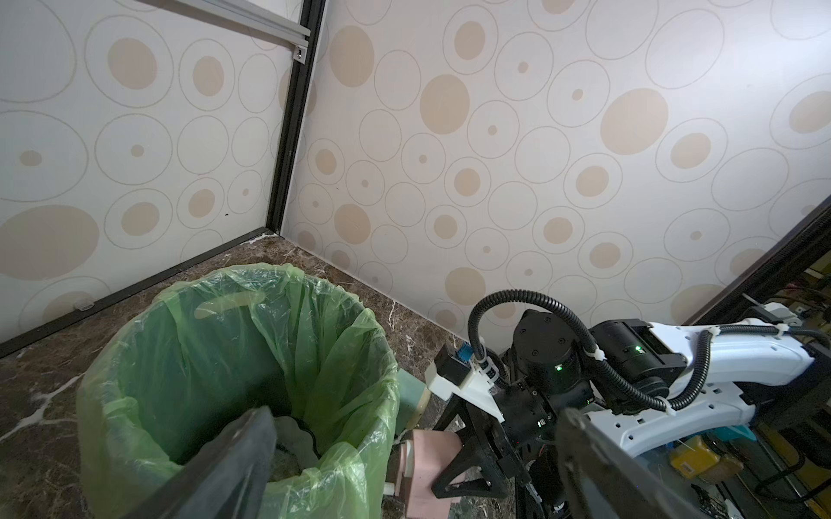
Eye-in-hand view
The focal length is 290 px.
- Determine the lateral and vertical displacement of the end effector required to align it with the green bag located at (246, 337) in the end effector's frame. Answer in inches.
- You'd move 6.9 inches to the left and 4.7 inches down.
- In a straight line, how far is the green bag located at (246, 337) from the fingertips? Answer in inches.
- I estimate 10.9 inches.
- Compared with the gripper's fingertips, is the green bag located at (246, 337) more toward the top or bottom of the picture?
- The green bag located at (246, 337) is nearer the top of the picture than the gripper's fingertips.
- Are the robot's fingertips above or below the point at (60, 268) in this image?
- The robot's fingertips appear below the point at (60, 268) in the image.
